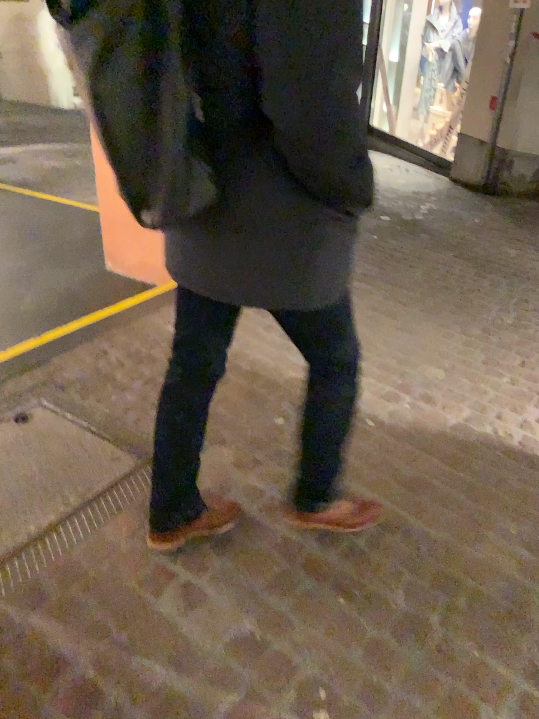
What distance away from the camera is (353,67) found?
878 millimetres

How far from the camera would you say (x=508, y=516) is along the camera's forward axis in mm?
1887

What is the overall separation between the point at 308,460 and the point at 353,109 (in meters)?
1.00

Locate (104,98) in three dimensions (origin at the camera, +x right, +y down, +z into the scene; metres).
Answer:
(-0.27, -0.41, 0.97)

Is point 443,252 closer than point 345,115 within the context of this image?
No

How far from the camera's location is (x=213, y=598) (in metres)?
1.52

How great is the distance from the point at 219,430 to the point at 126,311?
103cm

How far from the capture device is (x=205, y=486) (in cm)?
188

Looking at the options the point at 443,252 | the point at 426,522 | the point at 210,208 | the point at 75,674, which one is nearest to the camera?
the point at 210,208

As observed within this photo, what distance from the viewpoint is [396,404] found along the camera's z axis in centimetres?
241

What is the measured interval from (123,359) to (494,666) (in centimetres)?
177

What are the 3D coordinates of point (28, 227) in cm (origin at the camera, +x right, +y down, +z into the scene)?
(-177, -91, 437)

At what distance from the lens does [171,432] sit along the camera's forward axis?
1.52 metres

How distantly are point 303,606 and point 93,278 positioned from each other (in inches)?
104

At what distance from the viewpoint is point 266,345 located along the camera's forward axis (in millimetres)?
2545

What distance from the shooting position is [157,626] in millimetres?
1435

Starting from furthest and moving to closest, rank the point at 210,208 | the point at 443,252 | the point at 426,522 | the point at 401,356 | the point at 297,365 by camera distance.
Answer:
the point at 443,252 → the point at 401,356 → the point at 297,365 → the point at 426,522 → the point at 210,208

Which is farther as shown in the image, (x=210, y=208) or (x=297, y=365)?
(x=297, y=365)

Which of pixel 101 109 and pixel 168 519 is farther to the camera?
pixel 168 519

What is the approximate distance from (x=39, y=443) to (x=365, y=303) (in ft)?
6.38

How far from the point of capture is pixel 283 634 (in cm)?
144

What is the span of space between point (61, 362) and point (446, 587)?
172 cm

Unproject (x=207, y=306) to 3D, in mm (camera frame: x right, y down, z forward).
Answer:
(-141, -106, 1384)
